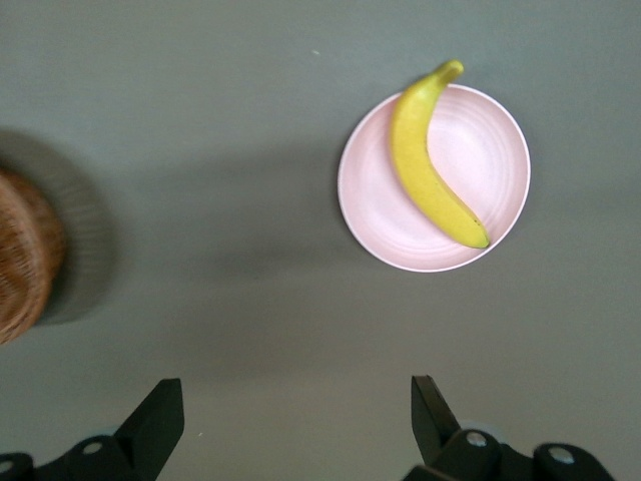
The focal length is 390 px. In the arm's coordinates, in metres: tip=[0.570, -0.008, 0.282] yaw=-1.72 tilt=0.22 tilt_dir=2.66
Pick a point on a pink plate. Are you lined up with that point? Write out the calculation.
Pink plate: at (477, 145)
Where the gripper would land: (328, 212)
Gap right in the picture ≈ 0.158 m
Gap up in the picture ≈ 0.074 m
Picture right, in the arm's axes = (cos(yaw), sin(yaw)) = (cos(-1.72), sin(-1.72)) = (-0.149, -0.989)
Picture up, in the arm's axes = (-sin(yaw), cos(yaw)) = (0.989, -0.149)
Move = gap right × picture right + gap up × picture up = 0.158 × (-0.149, -0.989) + 0.074 × (0.989, -0.149) = (0.050, -0.167) m
Goal = tip + move = (0.570, -0.008) + (0.050, -0.167) = (0.620, -0.175) m
Length of the move = √(0.050² + (-0.167)²) = 0.174 m
Lined up (within 0.02 m)? 0.174 ≥ 0.02, so no
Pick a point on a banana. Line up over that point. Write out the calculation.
Banana: at (428, 190)
Where the gripper would land: (328, 212)
Gap right in the picture ≈ 0.107 m
Gap up in the picture ≈ 0.029 m
Picture right, in the arm's axes = (cos(yaw), sin(yaw)) = (cos(-1.72), sin(-1.72)) = (-0.149, -0.989)
Picture up, in the arm's axes = (-sin(yaw), cos(yaw)) = (0.989, -0.149)
Move = gap right × picture right + gap up × picture up = 0.107 × (-0.149, -0.989) + 0.029 × (0.989, -0.149) = (0.013, -0.110) m
Goal = tip + move = (0.570, -0.008) + (0.013, -0.110) = (0.583, -0.118) m
Length of the move = √(0.013² + (-0.110)²) = 0.111 m
Lined up to begin with (within 0.02 m)? 0.111 ≥ 0.02, so no
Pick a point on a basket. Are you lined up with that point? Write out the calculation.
Basket: at (32, 232)
Where the gripper would land: (328, 212)
Gap right in the picture ≈ -0.303 m
Gap up in the picture ≈ -0.004 m
Picture right, in the arm's axes = (cos(yaw), sin(yaw)) = (cos(-1.72), sin(-1.72)) = (-0.149, -0.989)
Picture up, in the arm's axes = (-sin(yaw), cos(yaw)) = (0.989, -0.149)
Move = gap right × picture right + gap up × picture up = -0.303 × (-0.149, -0.989) + (-0.004) × (0.989, -0.149) = (0.041, 0.300) m
Goal = tip + move = (0.570, -0.008) + (0.041, 0.300) = (0.611, 0.292) m
Length of the move = √(0.041² + 0.300²) = 0.303 m
Lined up (within 0.02 m)? 0.303 ≥ 0.02, so no
